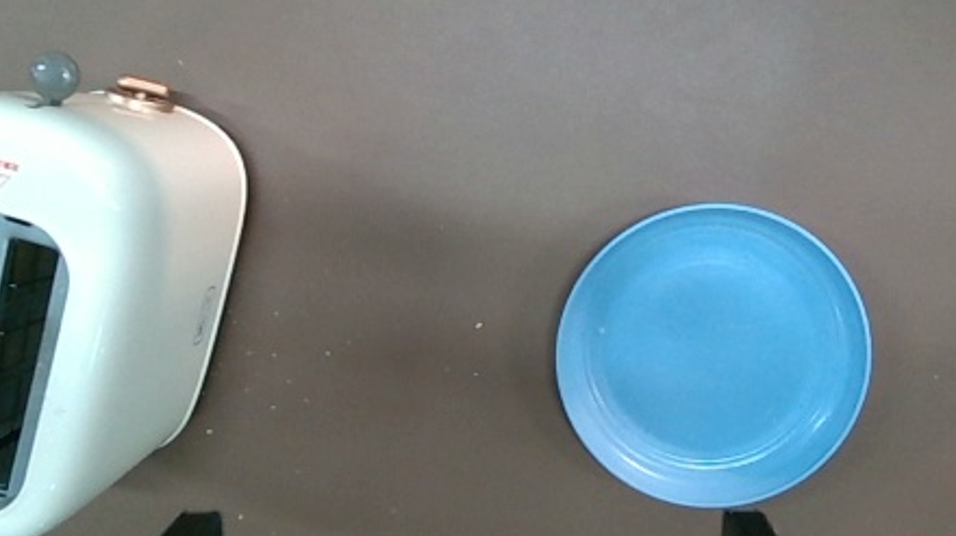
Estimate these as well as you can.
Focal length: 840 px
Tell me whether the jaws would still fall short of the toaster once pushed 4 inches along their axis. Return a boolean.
True

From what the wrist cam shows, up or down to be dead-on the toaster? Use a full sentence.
In the wrist camera frame, the gripper points at the toaster by going up.

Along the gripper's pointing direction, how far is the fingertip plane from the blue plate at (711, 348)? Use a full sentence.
The remaining forward travel before the fingers are even with the blue plate is 15.2 inches.

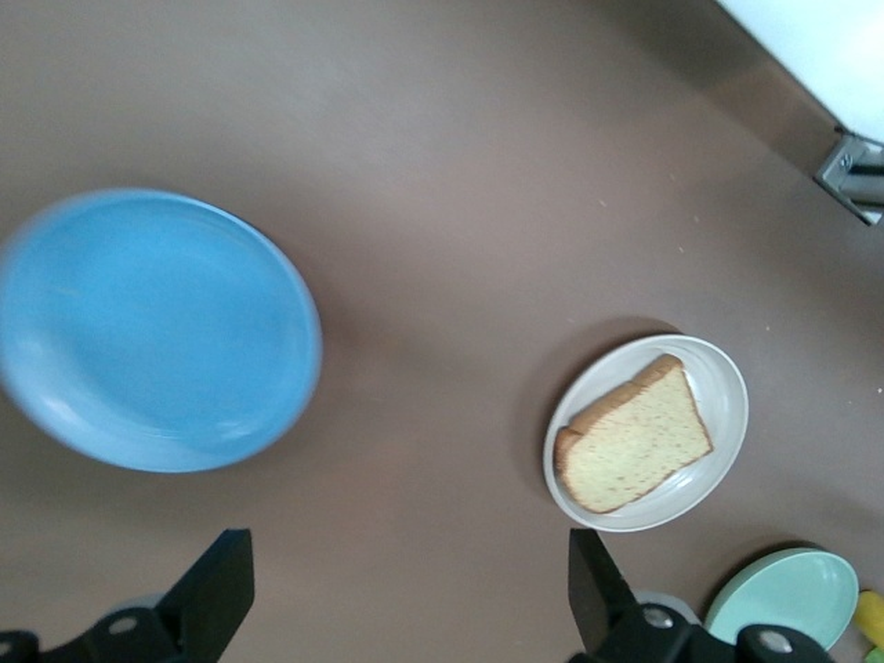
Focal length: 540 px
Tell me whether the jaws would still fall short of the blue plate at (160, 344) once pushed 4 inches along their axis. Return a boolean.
True

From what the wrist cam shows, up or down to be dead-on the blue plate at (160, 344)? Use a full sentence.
In the wrist camera frame, the gripper points at the blue plate at (160, 344) by going up.

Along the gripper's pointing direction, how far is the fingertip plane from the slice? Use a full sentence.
The remaining forward travel before the fingers are even with the slice is 12.3 inches.

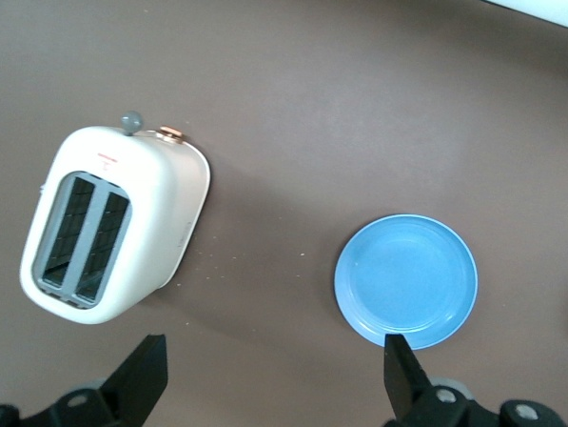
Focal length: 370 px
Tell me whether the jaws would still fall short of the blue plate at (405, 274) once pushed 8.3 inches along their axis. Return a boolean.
True

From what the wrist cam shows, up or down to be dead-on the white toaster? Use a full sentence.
In the wrist camera frame, the gripper points at the white toaster by going up.

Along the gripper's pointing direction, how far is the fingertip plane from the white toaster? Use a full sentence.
The remaining forward travel before the fingers are even with the white toaster is 9.3 inches.

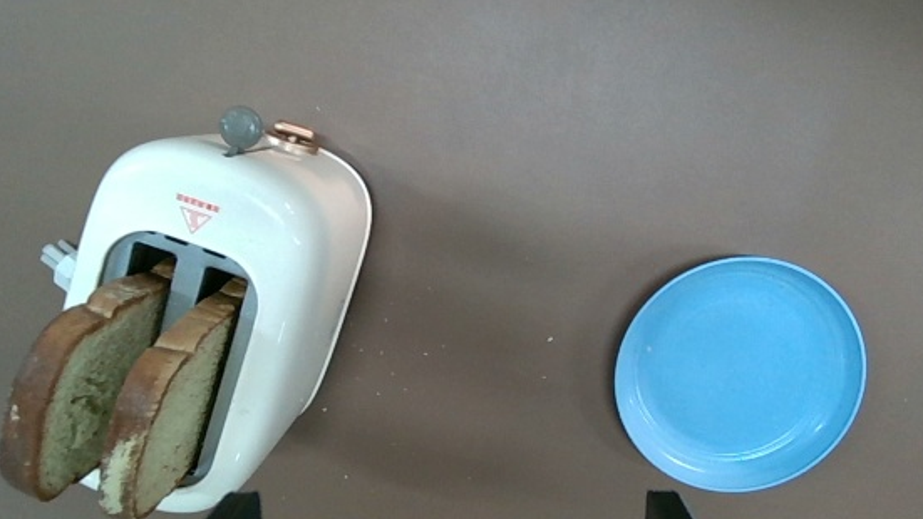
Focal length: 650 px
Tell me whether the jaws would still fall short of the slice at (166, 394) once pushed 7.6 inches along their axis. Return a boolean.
False

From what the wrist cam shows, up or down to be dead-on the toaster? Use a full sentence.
In the wrist camera frame, the gripper points at the toaster by going up.

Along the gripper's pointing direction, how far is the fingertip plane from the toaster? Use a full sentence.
The remaining forward travel before the fingers are even with the toaster is 7.7 inches.

